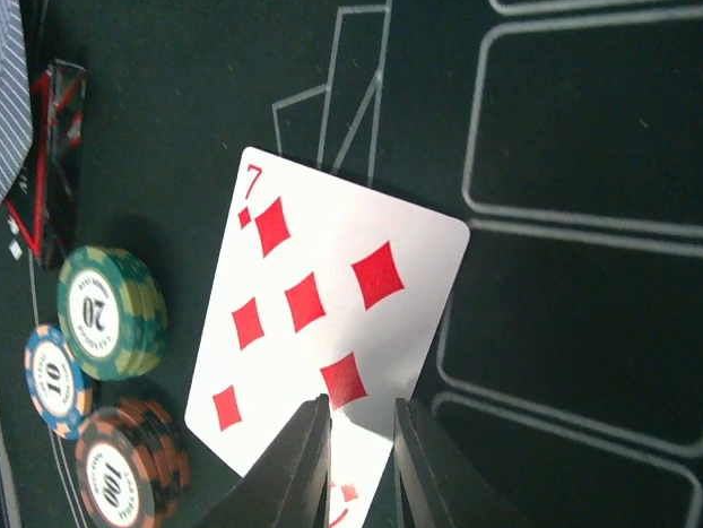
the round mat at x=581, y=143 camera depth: 7.5 cm
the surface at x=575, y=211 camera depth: 7.6 cm
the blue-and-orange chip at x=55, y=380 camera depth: 15.8 cm
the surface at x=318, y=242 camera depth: 10.1 cm
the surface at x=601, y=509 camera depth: 7.8 cm
